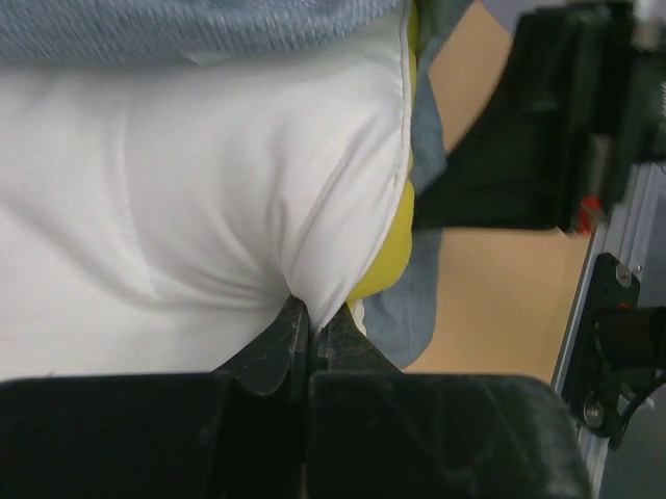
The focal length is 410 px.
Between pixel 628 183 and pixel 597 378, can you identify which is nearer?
pixel 628 183

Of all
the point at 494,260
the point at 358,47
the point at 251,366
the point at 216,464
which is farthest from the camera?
the point at 494,260

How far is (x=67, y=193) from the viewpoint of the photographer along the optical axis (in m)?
0.18

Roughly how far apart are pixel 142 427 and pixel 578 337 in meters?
0.50

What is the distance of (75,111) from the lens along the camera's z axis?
17.7 cm

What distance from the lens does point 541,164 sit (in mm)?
200

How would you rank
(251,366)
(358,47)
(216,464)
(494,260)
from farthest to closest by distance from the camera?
(494,260), (358,47), (251,366), (216,464)

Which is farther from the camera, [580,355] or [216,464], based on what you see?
[580,355]

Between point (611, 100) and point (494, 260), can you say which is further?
point (494, 260)

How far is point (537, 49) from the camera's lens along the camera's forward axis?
0.19m

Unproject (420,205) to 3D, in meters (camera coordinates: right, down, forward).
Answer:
(0.046, -0.027, 0.220)

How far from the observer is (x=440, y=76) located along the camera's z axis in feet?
1.38

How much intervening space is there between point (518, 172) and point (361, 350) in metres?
0.15

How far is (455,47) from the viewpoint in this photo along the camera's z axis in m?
0.44

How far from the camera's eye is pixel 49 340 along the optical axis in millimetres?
176

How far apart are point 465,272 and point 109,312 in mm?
306

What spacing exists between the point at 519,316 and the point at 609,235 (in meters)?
0.20

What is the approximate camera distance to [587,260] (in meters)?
0.47

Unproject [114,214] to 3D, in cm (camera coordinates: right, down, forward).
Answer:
(-9.9, -1.8, 18.1)

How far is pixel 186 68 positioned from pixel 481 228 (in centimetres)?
16.4

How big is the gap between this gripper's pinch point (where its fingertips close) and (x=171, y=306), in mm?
83

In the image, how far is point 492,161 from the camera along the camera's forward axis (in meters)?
0.20

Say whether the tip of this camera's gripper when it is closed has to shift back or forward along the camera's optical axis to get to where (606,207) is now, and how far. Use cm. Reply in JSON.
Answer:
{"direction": "forward", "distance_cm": 3.5}

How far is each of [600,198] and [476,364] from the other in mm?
228

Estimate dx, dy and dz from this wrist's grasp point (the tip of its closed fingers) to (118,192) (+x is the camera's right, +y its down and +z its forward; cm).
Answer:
(-9.1, -4.4, 3.0)

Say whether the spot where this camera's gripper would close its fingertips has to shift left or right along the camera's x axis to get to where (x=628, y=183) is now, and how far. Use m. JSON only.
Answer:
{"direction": "right", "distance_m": 0.136}

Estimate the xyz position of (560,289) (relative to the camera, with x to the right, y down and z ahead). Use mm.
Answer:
(247, 38, 445)
